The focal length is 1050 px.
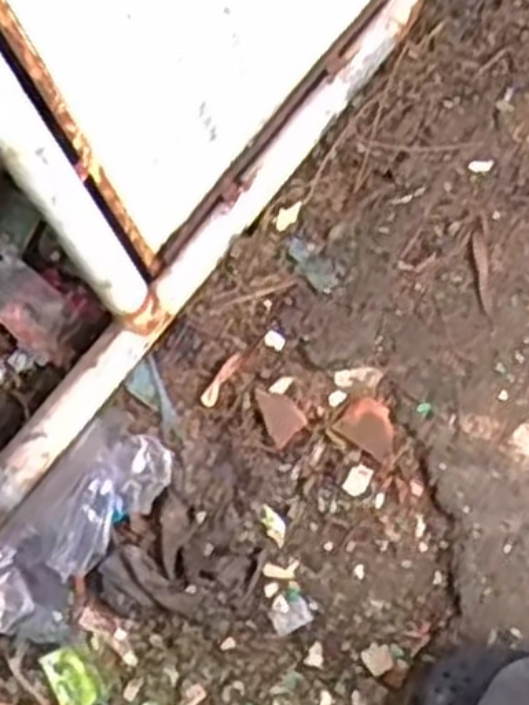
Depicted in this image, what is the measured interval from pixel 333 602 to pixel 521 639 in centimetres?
23.4

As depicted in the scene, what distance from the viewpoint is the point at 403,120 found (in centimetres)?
141.9

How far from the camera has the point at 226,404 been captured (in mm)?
1341

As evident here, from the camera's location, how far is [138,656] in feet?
4.160

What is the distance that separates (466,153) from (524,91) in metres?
0.127

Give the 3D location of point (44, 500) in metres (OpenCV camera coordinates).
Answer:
(-0.257, 0.175, 1.253)

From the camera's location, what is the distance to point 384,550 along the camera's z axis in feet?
4.280

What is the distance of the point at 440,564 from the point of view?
4.231 ft

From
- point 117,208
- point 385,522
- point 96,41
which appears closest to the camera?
point 96,41

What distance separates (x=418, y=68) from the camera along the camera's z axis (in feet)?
4.731

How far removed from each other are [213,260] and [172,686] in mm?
527

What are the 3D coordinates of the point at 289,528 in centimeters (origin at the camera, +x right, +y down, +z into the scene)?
(3.2, 22.1, 131.8)

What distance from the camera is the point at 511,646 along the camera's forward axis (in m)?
1.247

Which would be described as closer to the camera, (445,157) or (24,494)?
(24,494)

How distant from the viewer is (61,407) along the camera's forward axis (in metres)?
1.252

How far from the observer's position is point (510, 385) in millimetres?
1335

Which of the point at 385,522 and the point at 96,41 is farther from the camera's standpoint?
the point at 385,522

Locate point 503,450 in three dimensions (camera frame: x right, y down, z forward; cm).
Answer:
(30.4, 12.4, 131.1)

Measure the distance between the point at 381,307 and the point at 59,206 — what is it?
1.508 ft

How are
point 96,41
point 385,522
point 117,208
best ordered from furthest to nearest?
point 385,522, point 117,208, point 96,41

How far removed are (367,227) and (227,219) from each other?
18.9cm

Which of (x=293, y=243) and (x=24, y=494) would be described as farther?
(x=293, y=243)

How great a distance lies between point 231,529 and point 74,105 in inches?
21.55
